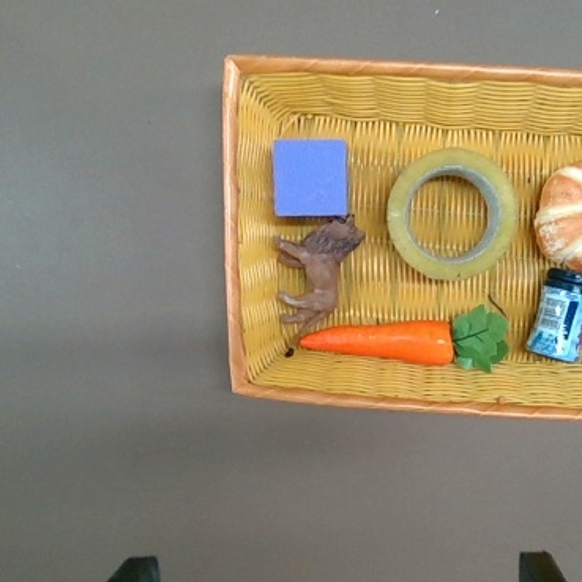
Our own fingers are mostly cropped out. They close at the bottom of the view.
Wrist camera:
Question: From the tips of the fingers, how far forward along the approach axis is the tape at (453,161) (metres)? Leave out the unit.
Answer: 0.368

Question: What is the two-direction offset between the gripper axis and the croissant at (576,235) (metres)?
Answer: right by 0.180 / up by 0.108

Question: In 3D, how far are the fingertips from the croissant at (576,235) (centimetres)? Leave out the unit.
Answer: 42.5

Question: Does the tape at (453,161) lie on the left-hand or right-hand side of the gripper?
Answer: right

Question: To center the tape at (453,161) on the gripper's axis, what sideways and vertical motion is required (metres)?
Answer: right by 0.074 / up by 0.169

